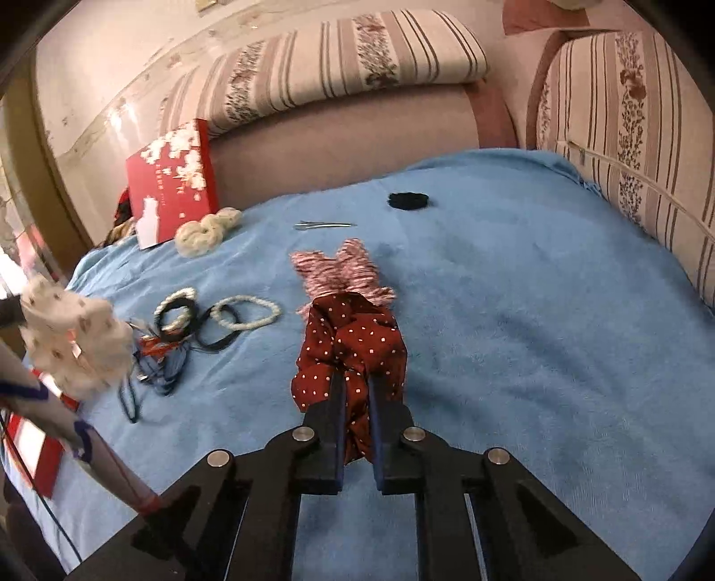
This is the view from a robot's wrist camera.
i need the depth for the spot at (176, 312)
0.277m

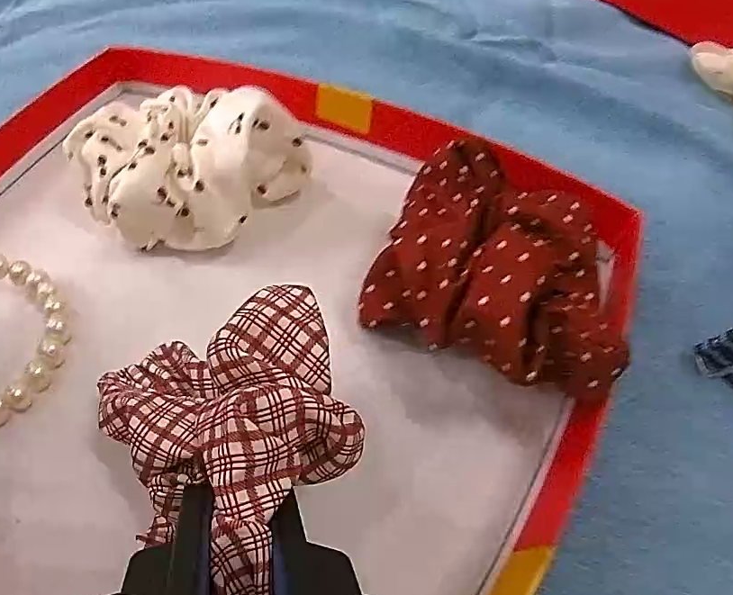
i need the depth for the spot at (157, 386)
0.129m

